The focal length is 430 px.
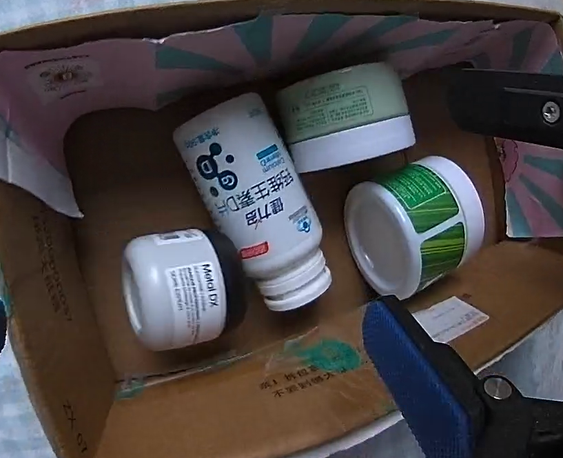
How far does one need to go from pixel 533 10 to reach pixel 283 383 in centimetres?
23.7

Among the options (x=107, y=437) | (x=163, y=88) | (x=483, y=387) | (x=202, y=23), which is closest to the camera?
(x=483, y=387)

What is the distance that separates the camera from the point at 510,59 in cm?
24.6

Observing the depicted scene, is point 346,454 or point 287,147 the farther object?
point 346,454

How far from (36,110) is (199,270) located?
96 mm

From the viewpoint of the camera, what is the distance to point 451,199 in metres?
0.207

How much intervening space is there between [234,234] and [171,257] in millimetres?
35

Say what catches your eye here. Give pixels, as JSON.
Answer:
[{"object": "cardboard box", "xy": [76, 251]}]

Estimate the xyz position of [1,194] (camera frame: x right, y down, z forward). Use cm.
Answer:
(-8.9, -0.9, 11.5)

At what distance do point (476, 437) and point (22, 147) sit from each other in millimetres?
163

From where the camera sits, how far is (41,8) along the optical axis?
186 mm

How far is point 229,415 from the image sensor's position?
17.3 centimetres

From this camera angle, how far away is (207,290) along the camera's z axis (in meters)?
0.175

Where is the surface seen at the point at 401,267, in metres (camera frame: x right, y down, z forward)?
(0.061, 0.020, 0.210)

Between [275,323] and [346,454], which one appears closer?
[275,323]

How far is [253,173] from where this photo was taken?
0.615ft

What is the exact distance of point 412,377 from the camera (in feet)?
0.316

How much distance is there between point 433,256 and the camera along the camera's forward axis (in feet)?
0.671
